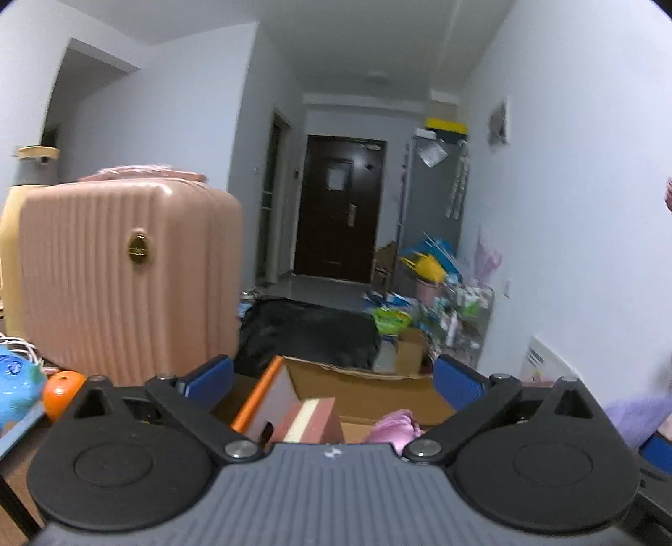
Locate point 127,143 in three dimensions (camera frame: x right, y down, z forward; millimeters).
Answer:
(-2064, -1366, 2423)

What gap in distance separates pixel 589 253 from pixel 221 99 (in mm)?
2774

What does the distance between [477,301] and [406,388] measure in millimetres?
1545

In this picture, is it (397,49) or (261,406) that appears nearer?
(261,406)

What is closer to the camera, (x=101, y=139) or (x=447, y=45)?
(x=447, y=45)

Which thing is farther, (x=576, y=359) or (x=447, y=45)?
(x=447, y=45)

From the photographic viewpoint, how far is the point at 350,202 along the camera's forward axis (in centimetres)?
449.3

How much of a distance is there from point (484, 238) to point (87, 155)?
4.008m

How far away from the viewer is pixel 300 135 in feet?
13.719

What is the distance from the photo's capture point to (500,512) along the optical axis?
3.7 cm

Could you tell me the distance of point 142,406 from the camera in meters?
0.079

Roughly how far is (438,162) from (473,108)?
65.4 centimetres

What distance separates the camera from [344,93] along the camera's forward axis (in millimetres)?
3871

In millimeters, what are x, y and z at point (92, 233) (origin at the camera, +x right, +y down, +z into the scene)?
(-234, -46, 235)

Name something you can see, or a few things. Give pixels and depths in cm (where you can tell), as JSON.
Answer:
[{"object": "small reddish carton", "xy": [312, 420], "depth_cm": 18.9}, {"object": "pink satin scrunchie", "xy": [397, 423]}, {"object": "cardboard box", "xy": [370, 384], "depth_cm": 31.8}]

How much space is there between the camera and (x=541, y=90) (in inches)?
43.68

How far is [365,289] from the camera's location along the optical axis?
439.9cm

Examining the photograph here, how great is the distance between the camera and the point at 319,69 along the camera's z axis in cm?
317.2
